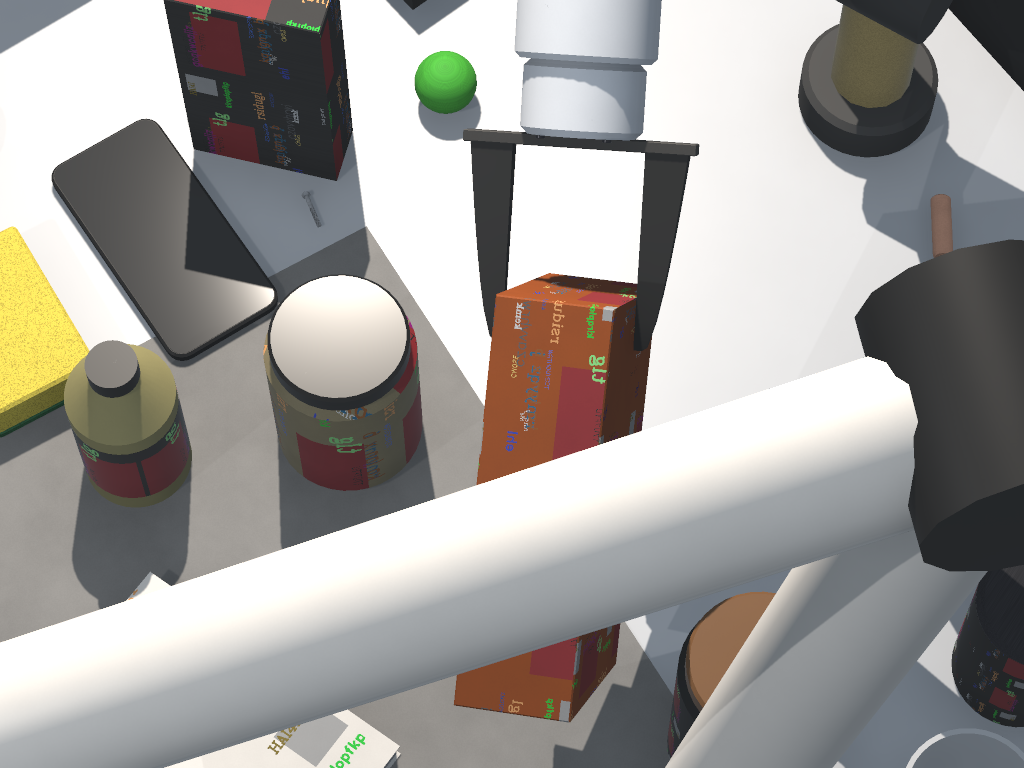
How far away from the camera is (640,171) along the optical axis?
186.3cm

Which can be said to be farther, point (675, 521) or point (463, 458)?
point (463, 458)

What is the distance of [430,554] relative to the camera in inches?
40.95

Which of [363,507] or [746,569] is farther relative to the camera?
[363,507]

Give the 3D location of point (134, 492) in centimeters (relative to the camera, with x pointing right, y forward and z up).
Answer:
(-22.4, 174.4, -6.4)

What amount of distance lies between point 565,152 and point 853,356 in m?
0.23

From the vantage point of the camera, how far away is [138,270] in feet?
5.98

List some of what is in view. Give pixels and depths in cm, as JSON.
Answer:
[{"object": "ball", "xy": [445, 82], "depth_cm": 184.8}, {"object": "phone", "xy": [164, 239], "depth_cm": 183.2}]

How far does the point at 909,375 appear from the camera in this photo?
1.01 m

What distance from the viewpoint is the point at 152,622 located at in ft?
3.50

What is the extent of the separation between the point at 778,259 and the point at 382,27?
0.993 ft

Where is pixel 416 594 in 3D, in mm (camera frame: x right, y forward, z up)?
(-34, 1038, -74)

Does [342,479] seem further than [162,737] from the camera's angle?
Yes

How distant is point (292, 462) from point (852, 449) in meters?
0.80

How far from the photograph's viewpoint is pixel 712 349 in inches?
71.27

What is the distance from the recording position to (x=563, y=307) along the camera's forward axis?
4.717ft

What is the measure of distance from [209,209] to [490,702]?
19.45 inches

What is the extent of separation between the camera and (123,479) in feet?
5.66
